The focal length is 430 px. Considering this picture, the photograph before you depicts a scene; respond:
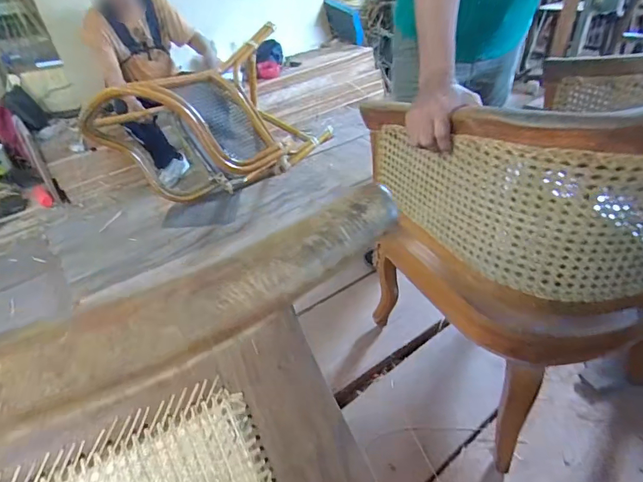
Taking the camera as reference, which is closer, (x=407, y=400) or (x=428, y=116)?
(x=428, y=116)

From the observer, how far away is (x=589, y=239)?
0.621 meters

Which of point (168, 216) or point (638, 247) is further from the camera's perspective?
point (168, 216)

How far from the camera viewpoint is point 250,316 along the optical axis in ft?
0.701

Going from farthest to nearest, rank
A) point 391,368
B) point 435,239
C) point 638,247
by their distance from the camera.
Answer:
point 391,368 > point 435,239 > point 638,247

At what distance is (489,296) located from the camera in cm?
76.4

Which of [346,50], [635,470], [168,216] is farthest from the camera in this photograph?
[346,50]

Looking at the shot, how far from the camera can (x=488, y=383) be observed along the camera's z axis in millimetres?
1066

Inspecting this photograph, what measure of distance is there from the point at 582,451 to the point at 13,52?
9.155 ft

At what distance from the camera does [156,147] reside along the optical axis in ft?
6.757

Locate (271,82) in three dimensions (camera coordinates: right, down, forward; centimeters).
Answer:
(-28.0, -88.2, 238.8)

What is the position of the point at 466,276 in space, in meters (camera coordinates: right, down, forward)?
(0.263, 0.065, 0.779)

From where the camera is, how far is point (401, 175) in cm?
87.7

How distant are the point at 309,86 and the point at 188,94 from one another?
37.51 inches

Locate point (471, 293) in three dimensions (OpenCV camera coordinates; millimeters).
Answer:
(278, 97, 794)

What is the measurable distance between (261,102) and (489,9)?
1615 mm

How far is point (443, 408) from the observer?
103.6cm

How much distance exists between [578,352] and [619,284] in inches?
6.83

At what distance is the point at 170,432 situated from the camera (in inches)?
18.25

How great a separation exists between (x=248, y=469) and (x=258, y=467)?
0.038 ft

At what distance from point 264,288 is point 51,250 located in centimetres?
187.9

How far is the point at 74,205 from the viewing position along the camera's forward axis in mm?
2009

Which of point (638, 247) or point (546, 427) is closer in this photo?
point (638, 247)
